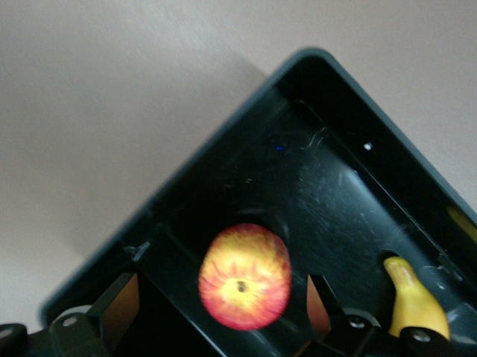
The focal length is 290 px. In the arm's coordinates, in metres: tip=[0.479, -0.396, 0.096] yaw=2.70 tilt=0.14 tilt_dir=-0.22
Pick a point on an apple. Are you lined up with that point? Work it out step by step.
Apple: at (246, 269)
Spot straight below the gripper: (231, 268)
Offset right in the picture ≈ 0.009 m
Offset up in the picture ≈ 0.000 m
Picture right, in the arm's axes = (cos(yaw), sin(yaw)) = (cos(2.70), sin(2.70)) = (-0.904, 0.427)
Picture up, in the arm's axes = (-sin(yaw), cos(yaw)) = (-0.427, -0.904)
Move = offset right * picture right + offset up * picture up = 0.009 * (-0.904, 0.427) + 0.000 * (-0.427, -0.904) = (-0.008, 0.004) m
New position = tip + move = (0.479, -0.396) + (-0.008, 0.004) = (0.471, -0.392) m
Distance to move = sqrt((-0.008)^2 + 0.004^2) = 0.009 m
Lined up (within 0.02 m)? 0.009 < 0.02, so yes
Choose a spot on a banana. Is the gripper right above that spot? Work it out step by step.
Banana: at (418, 309)
Spot straight below the gripper: (231, 268)
Offset right in the picture ≈ 0.139 m
Offset up in the picture ≈ -0.047 m
Picture right, in the arm's axes = (cos(yaw), sin(yaw)) = (cos(2.70), sin(2.70)) = (-0.904, 0.427)
Picture up, in the arm's axes = (-sin(yaw), cos(yaw)) = (-0.427, -0.904)
Move = offset right * picture right + offset up * picture up = 0.139 * (-0.904, 0.427) + (-0.047) * (-0.427, -0.904) = (-0.106, 0.102) m
New position = tip + move = (0.479, -0.396) + (-0.106, 0.102) = (0.373, -0.294) m
Distance to move = sqrt((-0.106)^2 + 0.102^2) = 0.147 m
Lined up (within 0.02 m)? 0.147 >= 0.02, so no
